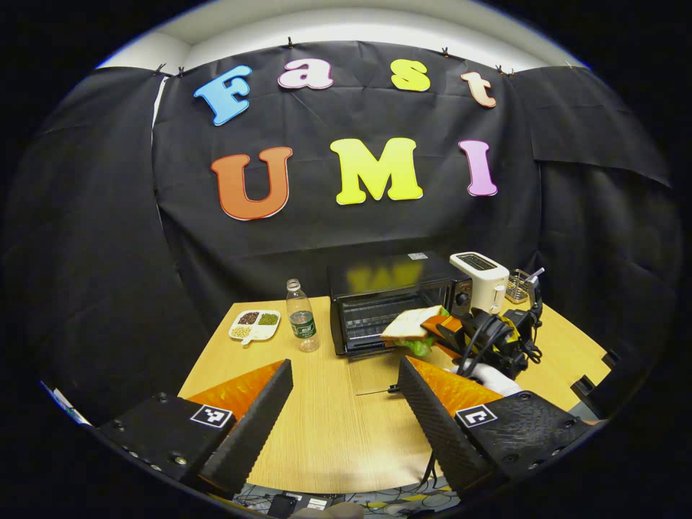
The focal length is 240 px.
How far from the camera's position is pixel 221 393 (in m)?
0.088

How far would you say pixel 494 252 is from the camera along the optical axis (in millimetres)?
899

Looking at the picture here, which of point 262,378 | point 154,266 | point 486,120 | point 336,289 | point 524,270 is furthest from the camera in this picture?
point 524,270

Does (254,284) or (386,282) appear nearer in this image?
(386,282)

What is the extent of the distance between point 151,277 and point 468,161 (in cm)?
132.9

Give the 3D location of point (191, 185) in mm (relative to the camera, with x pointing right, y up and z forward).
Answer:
(-567, 311, 664)

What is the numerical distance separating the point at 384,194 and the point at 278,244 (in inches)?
16.93

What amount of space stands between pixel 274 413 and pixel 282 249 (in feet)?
2.395

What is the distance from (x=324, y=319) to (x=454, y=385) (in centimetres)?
58.3

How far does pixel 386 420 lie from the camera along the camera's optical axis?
314 millimetres

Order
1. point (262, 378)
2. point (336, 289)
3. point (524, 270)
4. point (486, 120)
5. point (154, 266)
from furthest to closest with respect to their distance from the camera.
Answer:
point (524, 270), point (486, 120), point (154, 266), point (336, 289), point (262, 378)

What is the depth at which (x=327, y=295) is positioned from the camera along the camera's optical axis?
0.848 meters

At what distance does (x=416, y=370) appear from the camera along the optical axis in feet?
0.395

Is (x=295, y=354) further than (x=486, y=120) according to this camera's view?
No

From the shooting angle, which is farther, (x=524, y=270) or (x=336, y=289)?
(x=524, y=270)

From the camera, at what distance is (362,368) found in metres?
0.458

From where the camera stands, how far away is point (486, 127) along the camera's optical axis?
29.03 inches

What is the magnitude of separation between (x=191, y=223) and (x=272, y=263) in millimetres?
361

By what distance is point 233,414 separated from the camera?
6.8 cm

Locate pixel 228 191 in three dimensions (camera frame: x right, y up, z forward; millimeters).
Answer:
(-414, 275, 707)

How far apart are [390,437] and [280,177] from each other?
0.862 metres

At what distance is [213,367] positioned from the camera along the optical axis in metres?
0.447

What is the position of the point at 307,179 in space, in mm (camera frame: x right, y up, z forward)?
(-133, 313, 744)
